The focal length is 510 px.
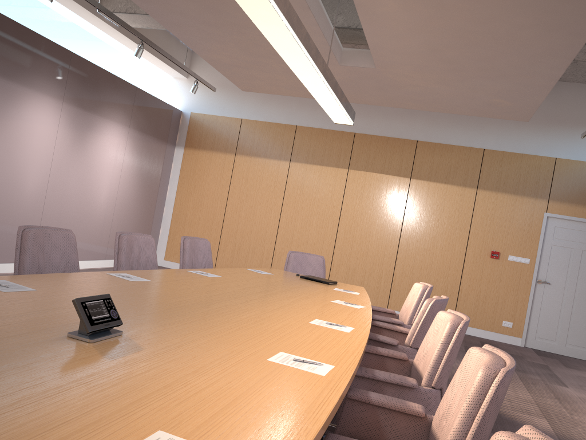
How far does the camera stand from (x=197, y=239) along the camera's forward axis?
5.29m

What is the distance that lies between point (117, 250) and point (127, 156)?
15.6 feet

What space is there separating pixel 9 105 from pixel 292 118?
4685 millimetres

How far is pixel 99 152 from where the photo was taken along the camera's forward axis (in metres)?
7.79

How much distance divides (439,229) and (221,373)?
7310 millimetres

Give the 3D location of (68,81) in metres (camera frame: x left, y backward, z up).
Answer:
(3.07, -6.95, 1.90)

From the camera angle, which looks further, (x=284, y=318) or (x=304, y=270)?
(x=304, y=270)

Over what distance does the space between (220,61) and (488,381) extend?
5.54m

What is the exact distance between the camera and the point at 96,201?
7.93 meters

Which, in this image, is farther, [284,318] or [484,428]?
[284,318]

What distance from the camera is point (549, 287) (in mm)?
8021

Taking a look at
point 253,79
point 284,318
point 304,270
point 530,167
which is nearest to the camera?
point 284,318

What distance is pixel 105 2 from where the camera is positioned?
7.23 meters

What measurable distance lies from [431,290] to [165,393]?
342cm

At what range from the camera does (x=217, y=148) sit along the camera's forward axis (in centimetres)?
965

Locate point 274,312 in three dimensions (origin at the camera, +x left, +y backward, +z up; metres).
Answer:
(0.11, -2.96, -0.54)

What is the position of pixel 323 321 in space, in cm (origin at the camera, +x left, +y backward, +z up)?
(-17, -295, -59)

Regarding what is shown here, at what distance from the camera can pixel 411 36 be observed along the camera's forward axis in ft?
14.8

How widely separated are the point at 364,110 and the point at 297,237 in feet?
8.34

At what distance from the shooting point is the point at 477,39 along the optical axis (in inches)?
170

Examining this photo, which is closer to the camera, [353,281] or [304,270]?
[304,270]

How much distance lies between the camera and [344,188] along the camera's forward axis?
29.3 ft

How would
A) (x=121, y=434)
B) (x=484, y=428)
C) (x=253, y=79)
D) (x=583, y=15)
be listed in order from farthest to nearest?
(x=253, y=79), (x=583, y=15), (x=484, y=428), (x=121, y=434)
